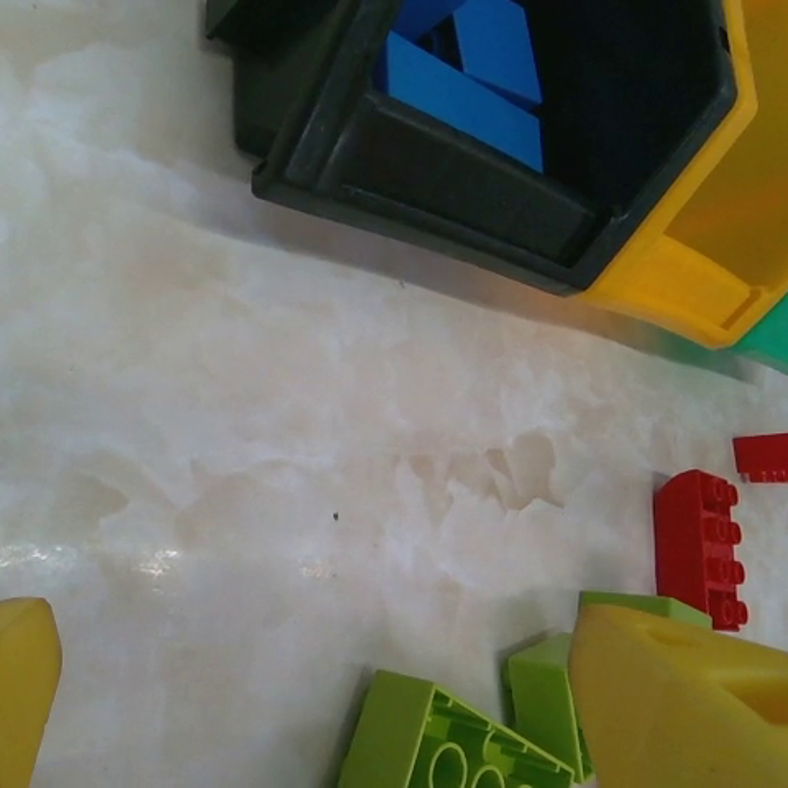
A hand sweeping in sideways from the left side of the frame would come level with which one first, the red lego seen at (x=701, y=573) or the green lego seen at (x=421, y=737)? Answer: the green lego
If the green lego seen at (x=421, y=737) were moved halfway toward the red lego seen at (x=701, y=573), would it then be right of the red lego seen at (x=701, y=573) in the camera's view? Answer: no
